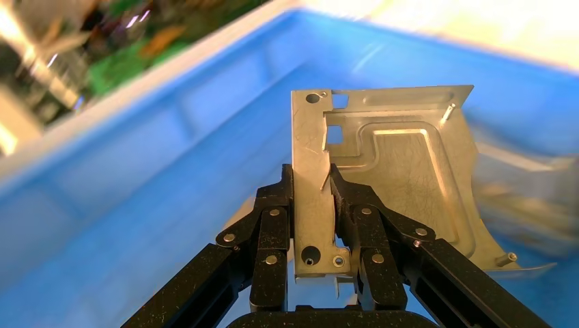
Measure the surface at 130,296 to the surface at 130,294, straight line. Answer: approximately 0.2 centimeters
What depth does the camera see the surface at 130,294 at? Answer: approximately 26.5 centimeters
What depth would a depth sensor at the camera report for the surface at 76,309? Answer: approximately 26.3 centimeters
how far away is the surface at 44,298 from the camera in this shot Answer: approximately 27.6 centimeters
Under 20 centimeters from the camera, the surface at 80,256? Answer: nope
